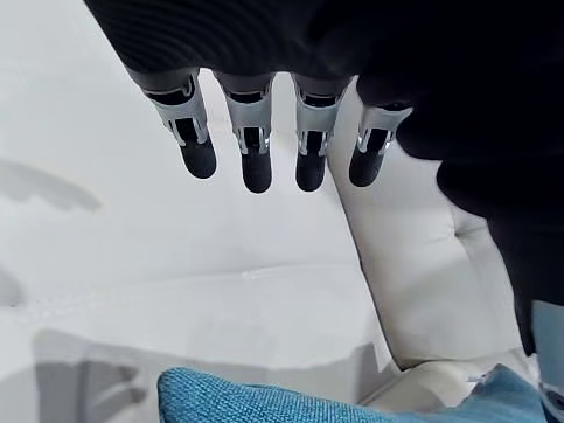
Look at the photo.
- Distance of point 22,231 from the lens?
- It's 0.226 metres away.
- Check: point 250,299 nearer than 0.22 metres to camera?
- No
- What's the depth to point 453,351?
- The depth is 0.452 metres.
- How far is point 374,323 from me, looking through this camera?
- I'd estimate 0.456 metres.
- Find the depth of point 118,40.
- It's 0.085 metres away.
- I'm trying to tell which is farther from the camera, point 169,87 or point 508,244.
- I think point 169,87.
